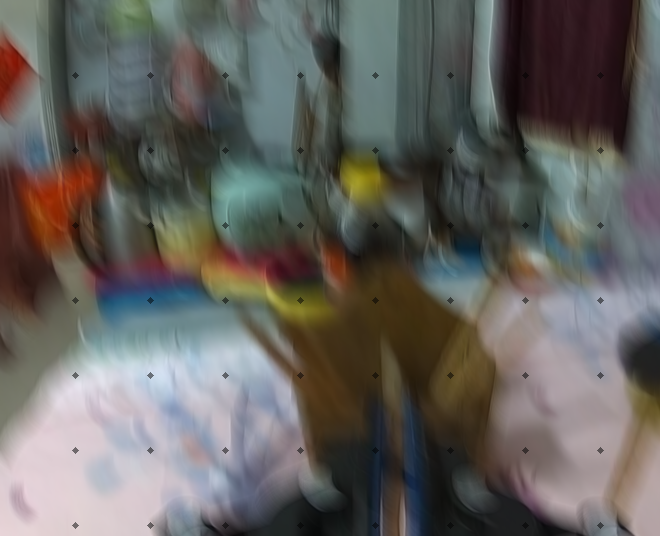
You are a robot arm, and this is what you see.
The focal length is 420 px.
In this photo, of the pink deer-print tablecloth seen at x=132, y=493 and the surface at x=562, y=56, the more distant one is the surface at x=562, y=56.
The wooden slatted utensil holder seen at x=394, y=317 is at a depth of 32.5 cm.
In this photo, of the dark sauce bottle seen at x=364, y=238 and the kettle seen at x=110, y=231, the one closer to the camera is the dark sauce bottle.
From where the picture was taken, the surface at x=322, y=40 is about 213.9 cm away.
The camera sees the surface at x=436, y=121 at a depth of 222.3 cm.
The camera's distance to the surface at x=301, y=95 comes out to 228.0 cm.
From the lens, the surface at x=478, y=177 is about 88.0 cm away.
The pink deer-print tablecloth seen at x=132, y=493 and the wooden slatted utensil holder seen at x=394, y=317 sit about 30.9 cm from each other.
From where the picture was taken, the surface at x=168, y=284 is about 89.2 cm away.
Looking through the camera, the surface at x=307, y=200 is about 94.7 cm away.
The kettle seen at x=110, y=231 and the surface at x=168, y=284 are 21.0 cm apart.
